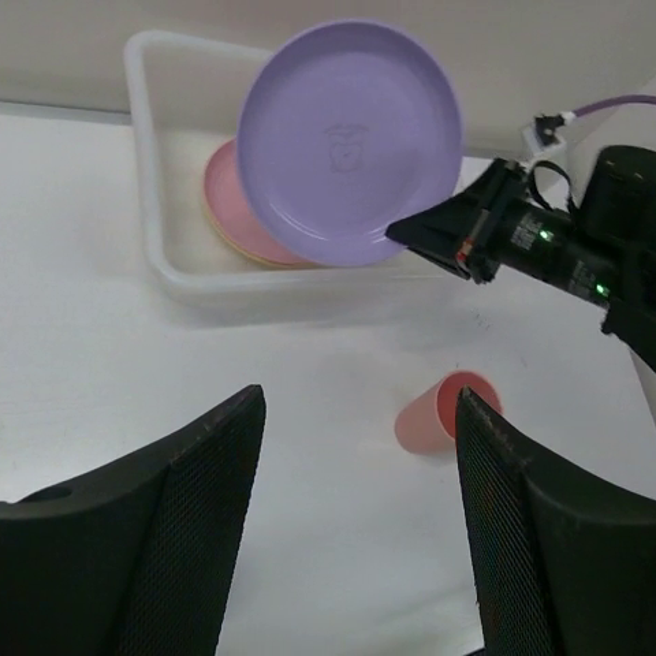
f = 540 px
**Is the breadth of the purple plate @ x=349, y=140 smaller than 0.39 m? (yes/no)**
yes

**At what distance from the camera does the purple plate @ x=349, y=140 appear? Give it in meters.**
It's about 0.464 m away.

